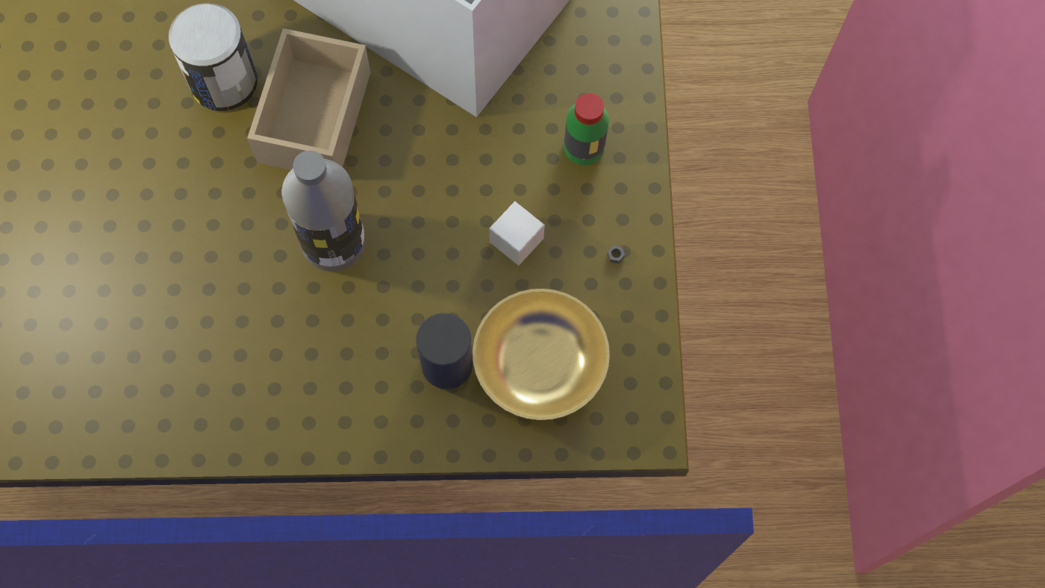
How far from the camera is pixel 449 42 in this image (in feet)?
4.47

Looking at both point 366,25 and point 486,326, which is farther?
point 366,25

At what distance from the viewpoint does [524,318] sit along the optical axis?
138.9 centimetres

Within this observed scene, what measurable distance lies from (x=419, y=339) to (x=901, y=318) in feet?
2.52

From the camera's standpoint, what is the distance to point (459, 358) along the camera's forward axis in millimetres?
1297

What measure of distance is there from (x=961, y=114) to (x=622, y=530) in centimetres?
74.9

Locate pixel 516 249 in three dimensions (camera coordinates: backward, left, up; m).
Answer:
(-1.386, 0.007, 0.046)

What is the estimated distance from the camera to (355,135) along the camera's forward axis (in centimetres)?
147.2

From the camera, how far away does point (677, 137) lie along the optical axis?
2270 mm

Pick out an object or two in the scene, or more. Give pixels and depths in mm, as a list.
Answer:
- bowl (540,354): 1387 mm
- bin (309,99): 1482 mm

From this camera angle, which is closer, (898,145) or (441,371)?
(441,371)

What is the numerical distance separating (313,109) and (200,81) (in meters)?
0.13

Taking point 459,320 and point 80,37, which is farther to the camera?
point 80,37

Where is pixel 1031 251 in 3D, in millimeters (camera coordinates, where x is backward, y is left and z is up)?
(-1345, -509, 42)

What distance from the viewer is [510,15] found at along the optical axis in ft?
4.52

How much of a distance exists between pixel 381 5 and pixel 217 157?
0.816 ft

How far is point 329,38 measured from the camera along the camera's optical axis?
144.3cm

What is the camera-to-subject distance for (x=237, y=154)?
146.2 cm
